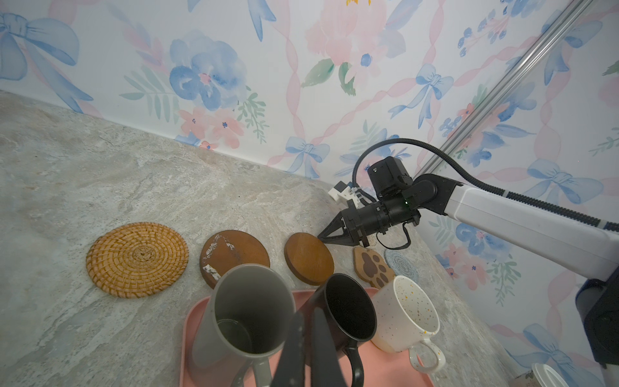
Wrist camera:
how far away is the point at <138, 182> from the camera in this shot 0.367 m
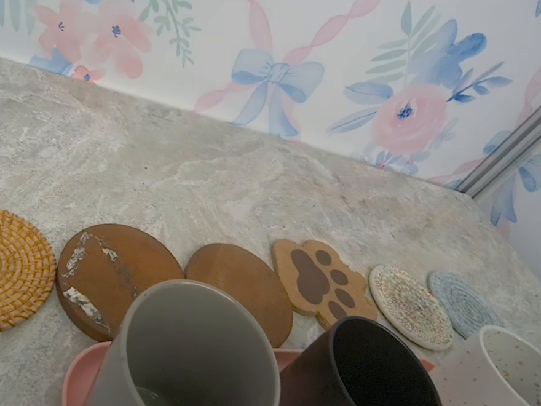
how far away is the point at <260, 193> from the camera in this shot 0.529 m
